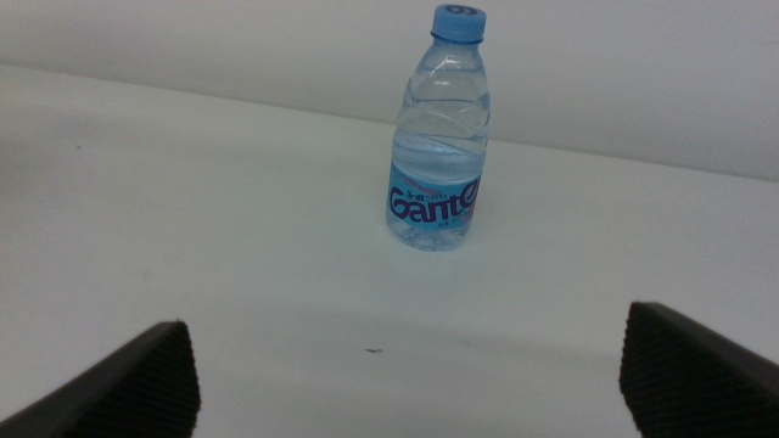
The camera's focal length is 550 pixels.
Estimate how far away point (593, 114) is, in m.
0.596
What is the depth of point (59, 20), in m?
0.607
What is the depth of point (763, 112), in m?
0.572
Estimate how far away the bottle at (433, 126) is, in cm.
35.2
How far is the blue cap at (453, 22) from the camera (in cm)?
31.3
